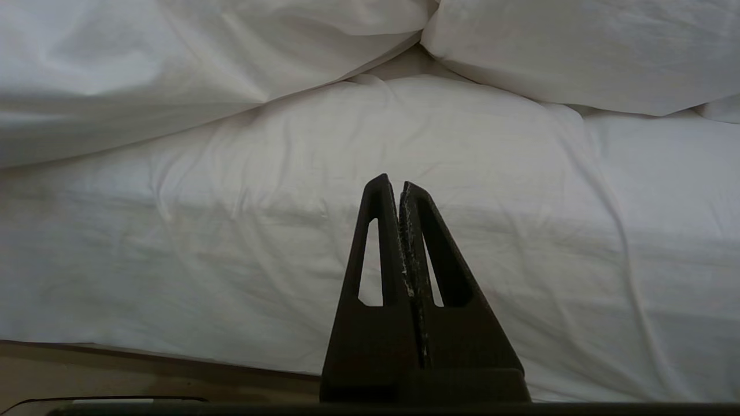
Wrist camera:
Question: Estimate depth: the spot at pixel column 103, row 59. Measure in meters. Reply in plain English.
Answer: Along the camera's viewing axis, the spot at pixel column 103, row 59 is 0.248 m out.

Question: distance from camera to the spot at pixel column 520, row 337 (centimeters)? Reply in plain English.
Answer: In this image, the depth of the spot at pixel column 520, row 337 is roughly 31.9 cm.

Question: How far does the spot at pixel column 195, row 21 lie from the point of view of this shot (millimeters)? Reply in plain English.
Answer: The depth of the spot at pixel column 195, row 21 is 260 mm.

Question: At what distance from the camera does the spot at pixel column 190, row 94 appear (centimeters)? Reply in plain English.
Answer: The spot at pixel column 190, row 94 lies at roughly 27.2 cm from the camera.

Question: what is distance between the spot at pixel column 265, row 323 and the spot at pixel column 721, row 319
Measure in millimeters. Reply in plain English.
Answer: Taking depth into account, the spot at pixel column 265, row 323 and the spot at pixel column 721, row 319 are 375 mm apart.

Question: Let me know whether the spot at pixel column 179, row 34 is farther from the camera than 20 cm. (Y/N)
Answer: Y

